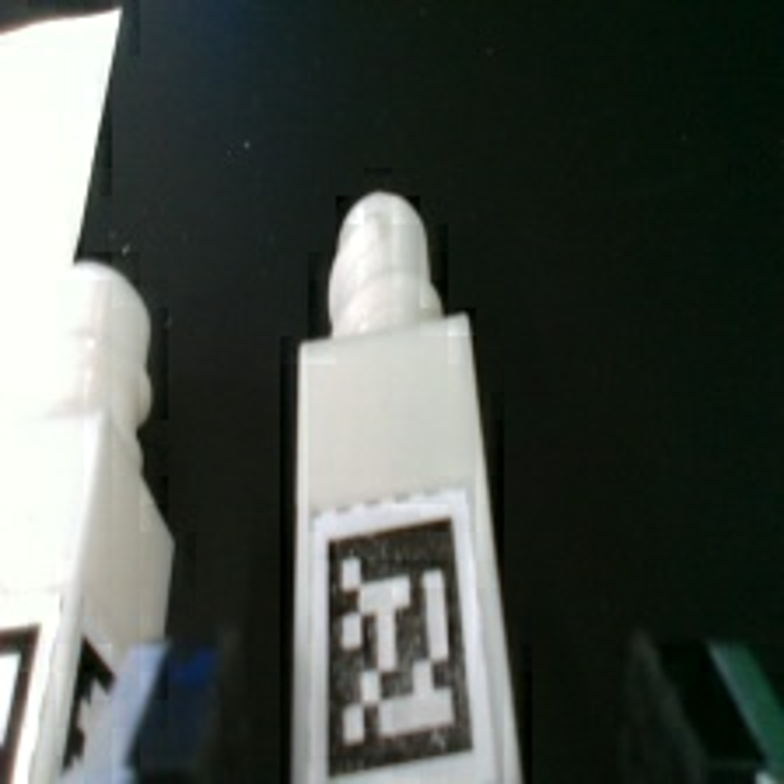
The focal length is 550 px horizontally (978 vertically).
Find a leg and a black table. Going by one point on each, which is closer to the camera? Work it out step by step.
Leg: pixel (390, 421), depth ≈ 9.1 cm
Black table: pixel (229, 211), depth ≈ 15.3 cm
Depths: 9.1 < 15.3
Closer to the camera: leg
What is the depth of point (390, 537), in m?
0.084
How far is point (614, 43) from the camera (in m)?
0.166
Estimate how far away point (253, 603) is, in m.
0.113
